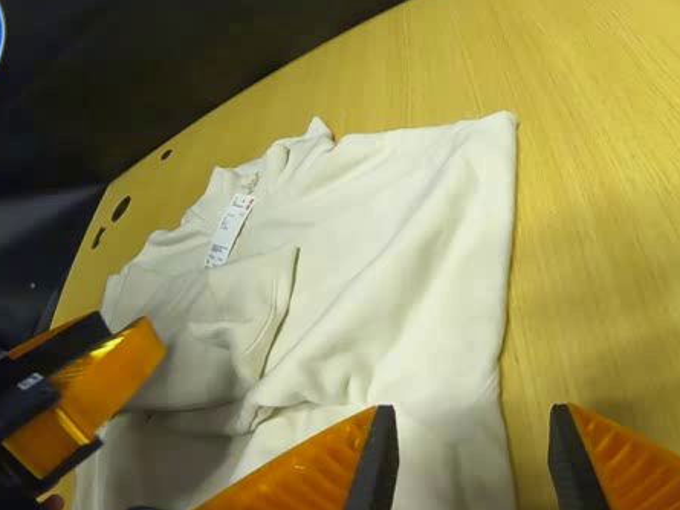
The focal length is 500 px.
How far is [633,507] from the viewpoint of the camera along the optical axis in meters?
0.079

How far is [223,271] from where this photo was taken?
424 millimetres

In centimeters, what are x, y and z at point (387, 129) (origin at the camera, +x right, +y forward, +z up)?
(4.1, 43.8, 13.2)

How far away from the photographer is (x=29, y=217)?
0.896 metres

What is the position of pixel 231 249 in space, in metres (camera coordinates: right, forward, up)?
(-0.109, 0.484, 0.004)

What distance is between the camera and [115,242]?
743mm

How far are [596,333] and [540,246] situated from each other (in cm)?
7.2

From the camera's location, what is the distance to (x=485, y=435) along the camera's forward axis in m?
0.214

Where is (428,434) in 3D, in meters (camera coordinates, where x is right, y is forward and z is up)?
(0.041, 0.234, -0.105)

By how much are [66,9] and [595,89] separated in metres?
0.662

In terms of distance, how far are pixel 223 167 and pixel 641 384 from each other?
0.555m

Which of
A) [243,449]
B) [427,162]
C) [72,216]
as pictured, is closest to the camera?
[243,449]

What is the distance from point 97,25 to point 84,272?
1.498 ft

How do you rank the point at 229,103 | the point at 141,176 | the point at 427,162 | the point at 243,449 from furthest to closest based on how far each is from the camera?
the point at 141,176 → the point at 229,103 → the point at 427,162 → the point at 243,449

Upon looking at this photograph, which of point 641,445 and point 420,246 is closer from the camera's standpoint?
point 641,445

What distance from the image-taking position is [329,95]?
0.556m

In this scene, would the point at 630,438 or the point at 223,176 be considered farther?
the point at 223,176

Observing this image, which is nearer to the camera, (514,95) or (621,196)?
(621,196)

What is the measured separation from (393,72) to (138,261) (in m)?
0.418

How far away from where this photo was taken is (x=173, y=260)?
55.2 cm

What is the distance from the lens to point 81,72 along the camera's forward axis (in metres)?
0.638

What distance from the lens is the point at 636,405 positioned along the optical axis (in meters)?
0.185

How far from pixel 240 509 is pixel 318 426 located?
0.619ft
